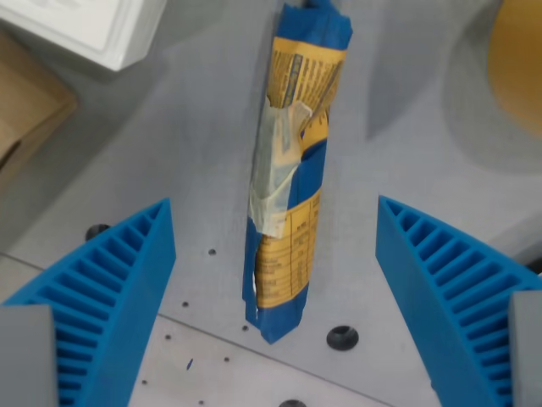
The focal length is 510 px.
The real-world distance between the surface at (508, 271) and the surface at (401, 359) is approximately 8.2 inches.
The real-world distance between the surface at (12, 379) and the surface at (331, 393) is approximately 9.8 inches.
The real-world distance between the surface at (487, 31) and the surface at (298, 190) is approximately 4.1 inches.
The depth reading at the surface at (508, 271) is 4.1 inches.
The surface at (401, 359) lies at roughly 11.7 inches from the camera.
